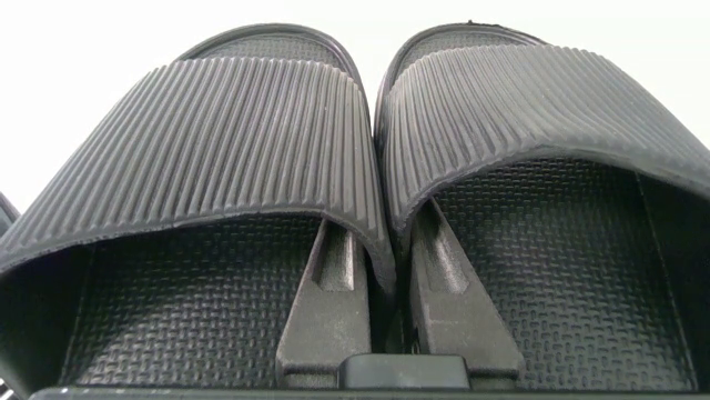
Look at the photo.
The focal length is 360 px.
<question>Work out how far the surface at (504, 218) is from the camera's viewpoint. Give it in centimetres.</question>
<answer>10.7 centimetres.</answer>
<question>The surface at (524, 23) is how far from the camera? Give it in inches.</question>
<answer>14.6 inches.</answer>
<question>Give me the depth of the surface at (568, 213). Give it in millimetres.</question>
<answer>107 millimetres.</answer>
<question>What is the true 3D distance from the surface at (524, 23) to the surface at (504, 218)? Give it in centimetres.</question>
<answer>34.9 centimetres.</answer>
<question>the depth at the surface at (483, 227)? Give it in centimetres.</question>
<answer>10.6 centimetres.</answer>
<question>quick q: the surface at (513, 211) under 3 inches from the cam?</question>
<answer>No.</answer>
